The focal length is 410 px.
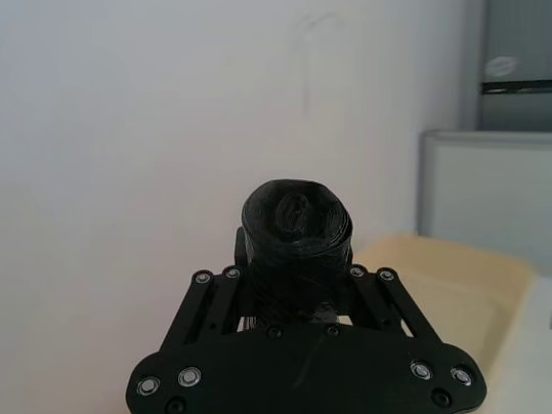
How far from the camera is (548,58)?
3.450 feet

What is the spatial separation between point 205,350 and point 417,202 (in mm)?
790

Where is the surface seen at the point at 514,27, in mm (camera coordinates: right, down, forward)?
(662, -498, 1077)

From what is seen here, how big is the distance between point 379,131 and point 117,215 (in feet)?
1.484

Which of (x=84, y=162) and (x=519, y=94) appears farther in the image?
(x=519, y=94)

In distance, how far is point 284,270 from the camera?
14.5 centimetres

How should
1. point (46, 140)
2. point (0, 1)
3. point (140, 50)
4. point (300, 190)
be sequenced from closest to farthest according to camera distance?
point (300, 190) < point (0, 1) < point (46, 140) < point (140, 50)

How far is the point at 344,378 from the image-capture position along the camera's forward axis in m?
0.104

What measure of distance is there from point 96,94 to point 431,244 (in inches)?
23.37

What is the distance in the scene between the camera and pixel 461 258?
0.683 m

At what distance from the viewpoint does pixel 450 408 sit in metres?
0.097

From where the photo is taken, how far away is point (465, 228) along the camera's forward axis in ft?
3.028

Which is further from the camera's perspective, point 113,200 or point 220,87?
point 220,87

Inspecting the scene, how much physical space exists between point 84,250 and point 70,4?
19.7cm

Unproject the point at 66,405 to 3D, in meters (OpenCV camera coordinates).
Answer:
(-0.188, 0.177, 0.369)

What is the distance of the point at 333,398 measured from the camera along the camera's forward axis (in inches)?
3.90

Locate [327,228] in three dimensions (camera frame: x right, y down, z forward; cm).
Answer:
(1.9, 0.8, 14.8)

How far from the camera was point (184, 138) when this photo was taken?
1.315 ft

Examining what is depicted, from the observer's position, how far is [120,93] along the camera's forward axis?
34.4cm

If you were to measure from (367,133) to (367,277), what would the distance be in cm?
51.4

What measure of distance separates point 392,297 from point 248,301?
54 millimetres

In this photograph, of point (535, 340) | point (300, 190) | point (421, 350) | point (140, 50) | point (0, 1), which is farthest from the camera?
point (535, 340)

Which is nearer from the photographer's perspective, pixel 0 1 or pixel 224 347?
pixel 224 347
